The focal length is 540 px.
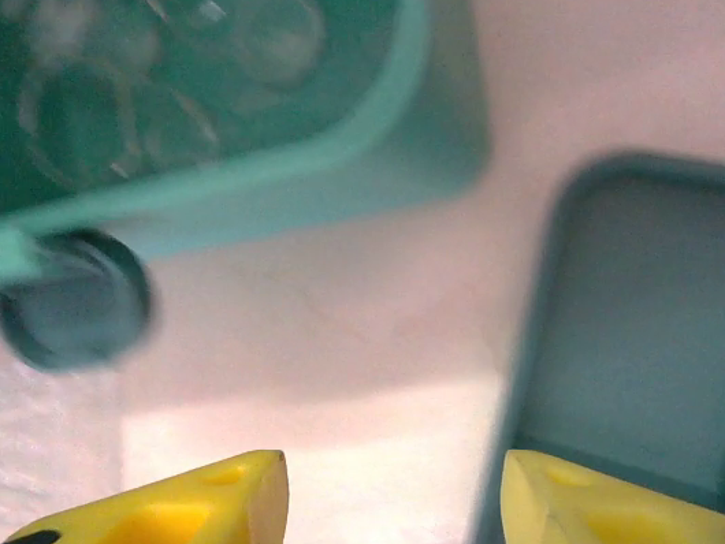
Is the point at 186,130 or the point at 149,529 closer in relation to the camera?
the point at 149,529

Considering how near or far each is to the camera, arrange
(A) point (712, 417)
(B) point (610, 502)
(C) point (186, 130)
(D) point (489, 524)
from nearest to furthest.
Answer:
1. (B) point (610, 502)
2. (A) point (712, 417)
3. (D) point (489, 524)
4. (C) point (186, 130)

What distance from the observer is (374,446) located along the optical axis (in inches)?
8.93

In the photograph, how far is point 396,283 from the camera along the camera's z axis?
0.723 feet

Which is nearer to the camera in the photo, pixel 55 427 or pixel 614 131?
pixel 614 131

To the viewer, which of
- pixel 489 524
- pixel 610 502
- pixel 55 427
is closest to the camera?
pixel 610 502

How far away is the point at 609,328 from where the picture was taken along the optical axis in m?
0.189

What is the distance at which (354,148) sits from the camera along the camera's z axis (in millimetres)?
96

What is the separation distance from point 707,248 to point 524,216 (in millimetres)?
63

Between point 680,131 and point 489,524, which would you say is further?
point 489,524

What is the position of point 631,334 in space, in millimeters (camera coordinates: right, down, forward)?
(96, 22, 186)

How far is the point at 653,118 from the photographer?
183 millimetres

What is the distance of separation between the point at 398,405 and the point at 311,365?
0.140ft

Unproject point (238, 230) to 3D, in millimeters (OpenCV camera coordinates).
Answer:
(-55, -19, 246)

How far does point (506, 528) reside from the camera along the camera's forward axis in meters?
0.090

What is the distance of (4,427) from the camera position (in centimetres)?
30.8

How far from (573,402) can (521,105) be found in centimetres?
11.2

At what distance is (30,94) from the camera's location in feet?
0.849

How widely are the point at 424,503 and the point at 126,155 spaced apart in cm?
21.2

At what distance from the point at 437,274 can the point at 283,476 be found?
0.134 m

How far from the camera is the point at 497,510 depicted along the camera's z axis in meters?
0.206

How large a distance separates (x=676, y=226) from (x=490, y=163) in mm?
69

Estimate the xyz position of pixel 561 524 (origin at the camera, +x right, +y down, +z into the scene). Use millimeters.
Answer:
(25, 31, 64)
